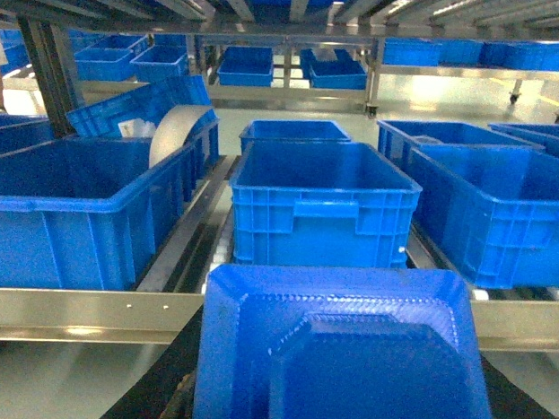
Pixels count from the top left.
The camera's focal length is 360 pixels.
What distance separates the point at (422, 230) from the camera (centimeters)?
From the lens, the point at (422, 230) is about 86.0 centimeters away.
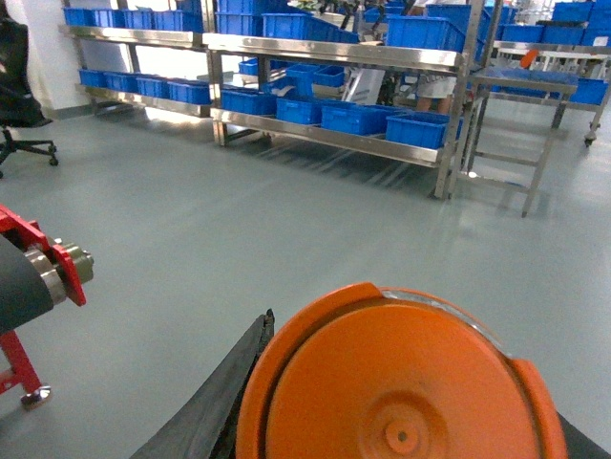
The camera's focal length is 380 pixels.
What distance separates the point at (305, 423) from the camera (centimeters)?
From the lens, the point at (305, 423) is about 7.1 centimeters away.
